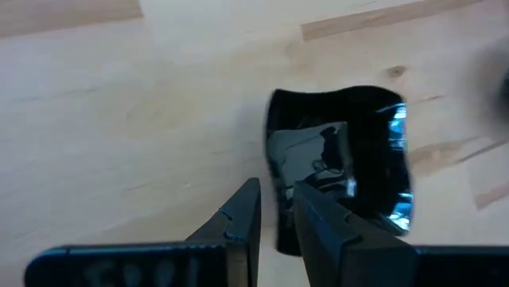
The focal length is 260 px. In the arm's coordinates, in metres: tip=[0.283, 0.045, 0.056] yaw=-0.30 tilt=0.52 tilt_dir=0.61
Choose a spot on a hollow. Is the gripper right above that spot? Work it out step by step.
Hollow: pixel (370, 151)
Spot straight below the gripper: (244, 180)
Gap right in the image ≈ 0.076 m
Gap up in the image ≈ 0.018 m
Image right, in the arm's axes = (cos(yaw), sin(yaw)) = (cos(-0.30), sin(-0.30)) = (0.955, -0.296)
Image up, in the arm's axes = (-sin(yaw), cos(yaw)) = (0.296, 0.955)
Move = gap right * image right + gap up * image up = 0.076 * (0.955, -0.296) + 0.018 * (0.296, 0.955) = (0.078, -0.005) m
Target = tip + move = (0.283, 0.045) + (0.078, -0.005) = (0.361, 0.040) m
Distance to move = sqrt(0.078^2 + (-0.005)^2) = 0.078 m
Lined up (within 0.02 m)? 0.078 >= 0.02, so no
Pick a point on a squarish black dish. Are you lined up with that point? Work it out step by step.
Squarish black dish: pixel (342, 159)
Spot straight below the gripper: (244, 180)
Gap right in the image ≈ 0.063 m
Gap up in the image ≈ 0.013 m
Image right, in the arm's axes = (cos(yaw), sin(yaw)) = (cos(-0.30), sin(-0.30)) = (0.955, -0.296)
Image up, in the arm's axes = (-sin(yaw), cos(yaw)) = (0.296, 0.955)
Move = gap right * image right + gap up * image up = 0.063 * (0.955, -0.296) + 0.013 * (0.296, 0.955) = (0.064, -0.006) m
Target = tip + move = (0.283, 0.045) + (0.064, -0.006) = (0.347, 0.039) m
Distance to move = sqrt(0.064^2 + (-0.006)^2) = 0.064 m
Lined up (within 0.02 m)? 0.064 >= 0.02, so no
